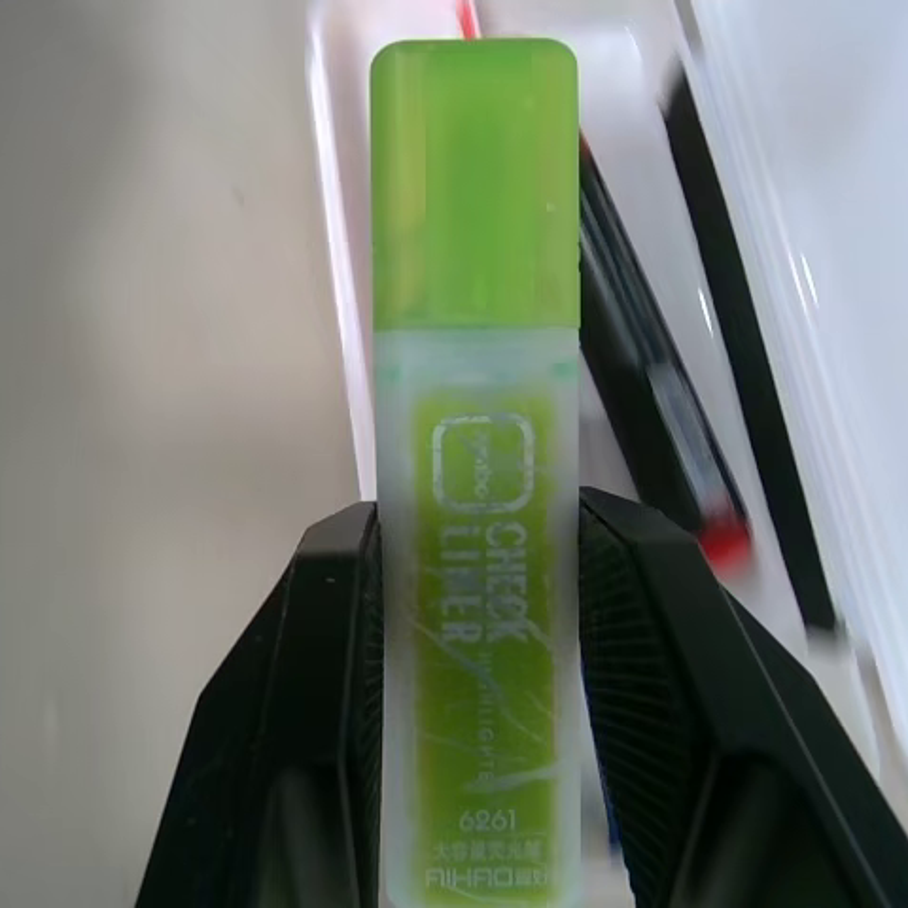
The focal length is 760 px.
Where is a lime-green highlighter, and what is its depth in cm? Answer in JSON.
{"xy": [473, 122], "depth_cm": 8.9}
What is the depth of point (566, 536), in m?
0.09
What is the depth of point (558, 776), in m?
0.09
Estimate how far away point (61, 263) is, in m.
0.18
